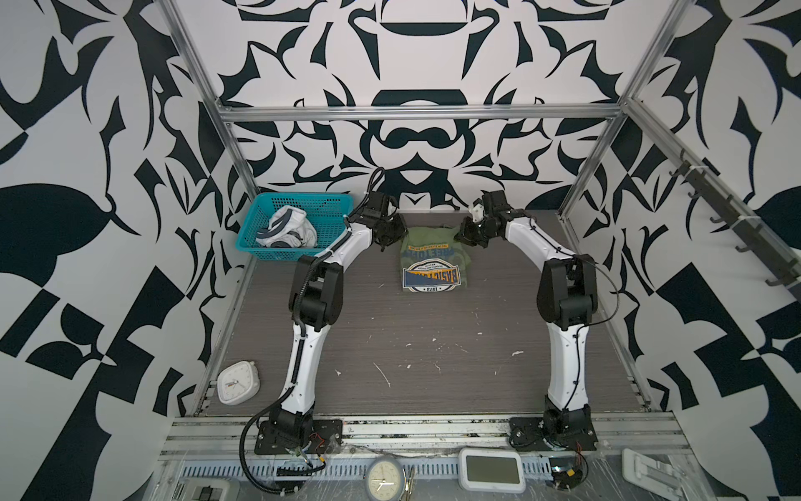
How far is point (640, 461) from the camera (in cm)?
70.2
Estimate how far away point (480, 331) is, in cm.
92.7
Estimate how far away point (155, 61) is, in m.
0.764
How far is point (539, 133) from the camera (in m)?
1.033
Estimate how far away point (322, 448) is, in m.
0.731
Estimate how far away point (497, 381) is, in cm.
84.3
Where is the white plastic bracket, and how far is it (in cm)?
(641, 471), 68.8 cm
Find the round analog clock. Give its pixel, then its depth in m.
(384, 475), 0.669 m
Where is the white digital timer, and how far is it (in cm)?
(479, 470), 67.3 cm
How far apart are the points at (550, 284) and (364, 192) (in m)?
0.794
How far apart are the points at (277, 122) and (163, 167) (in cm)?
36.3
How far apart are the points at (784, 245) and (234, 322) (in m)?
1.286
